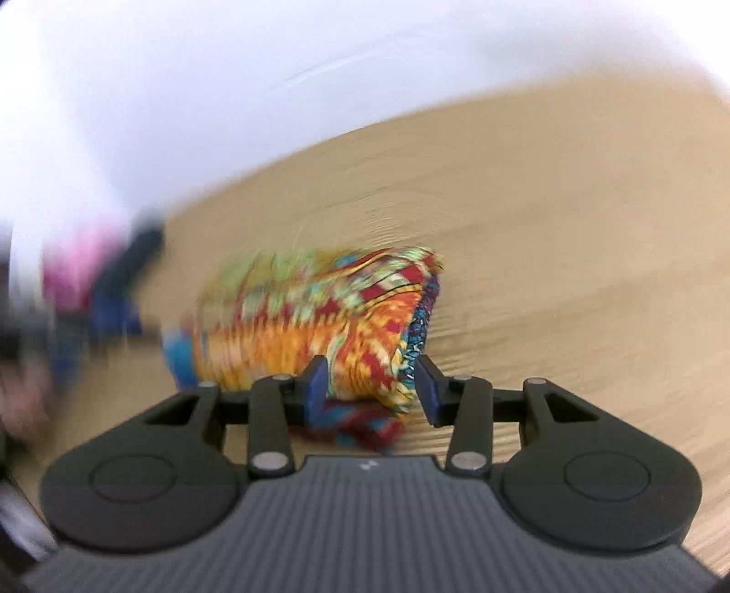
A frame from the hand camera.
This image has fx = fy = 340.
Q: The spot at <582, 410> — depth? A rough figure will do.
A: 8 cm
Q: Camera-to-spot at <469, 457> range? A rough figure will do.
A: 6 cm
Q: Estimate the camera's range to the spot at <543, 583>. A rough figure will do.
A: 3 cm
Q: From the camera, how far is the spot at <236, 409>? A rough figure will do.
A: 9 cm
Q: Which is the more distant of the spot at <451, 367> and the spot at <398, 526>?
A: the spot at <451, 367>
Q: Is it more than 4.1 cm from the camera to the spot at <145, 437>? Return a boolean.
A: true
